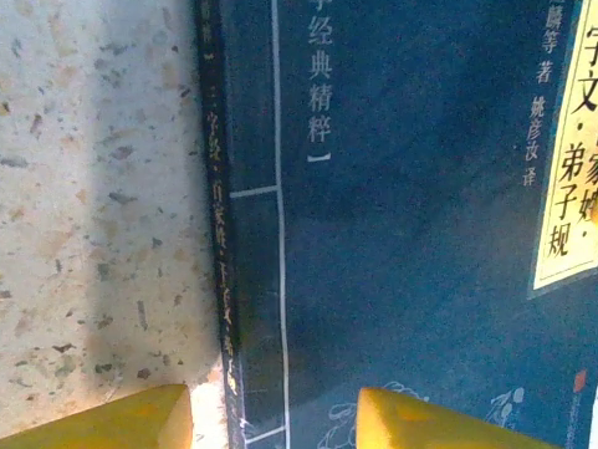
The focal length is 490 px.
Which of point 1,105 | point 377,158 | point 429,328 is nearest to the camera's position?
point 1,105

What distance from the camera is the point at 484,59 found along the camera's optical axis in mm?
100

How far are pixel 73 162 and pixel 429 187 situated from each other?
0.222 feet

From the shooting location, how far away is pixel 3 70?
0.212 feet

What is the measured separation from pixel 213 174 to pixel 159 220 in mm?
12

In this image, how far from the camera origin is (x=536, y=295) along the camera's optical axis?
0.437 feet

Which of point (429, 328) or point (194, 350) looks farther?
point (429, 328)

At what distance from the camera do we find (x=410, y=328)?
0.11 metres

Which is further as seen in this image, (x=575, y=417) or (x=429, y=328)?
(x=575, y=417)

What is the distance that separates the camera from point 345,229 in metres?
0.09

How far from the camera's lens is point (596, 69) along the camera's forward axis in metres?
0.12

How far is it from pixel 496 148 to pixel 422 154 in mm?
22

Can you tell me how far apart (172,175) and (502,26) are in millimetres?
72

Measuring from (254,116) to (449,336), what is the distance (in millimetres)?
74

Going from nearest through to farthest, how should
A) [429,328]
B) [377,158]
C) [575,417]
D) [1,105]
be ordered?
[1,105]
[377,158]
[429,328]
[575,417]

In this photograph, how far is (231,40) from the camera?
0.07 m

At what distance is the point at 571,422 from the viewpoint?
6.56 inches

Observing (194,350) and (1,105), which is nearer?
(1,105)

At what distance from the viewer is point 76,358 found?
0.262ft

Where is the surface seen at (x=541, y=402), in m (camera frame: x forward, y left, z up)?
(0.151, -0.074, -0.055)

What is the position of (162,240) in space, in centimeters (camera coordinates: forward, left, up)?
(8.3, 2.4, -0.3)

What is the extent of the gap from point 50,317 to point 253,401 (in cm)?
4.1

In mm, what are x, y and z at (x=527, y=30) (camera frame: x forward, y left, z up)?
(104, -47, 40)
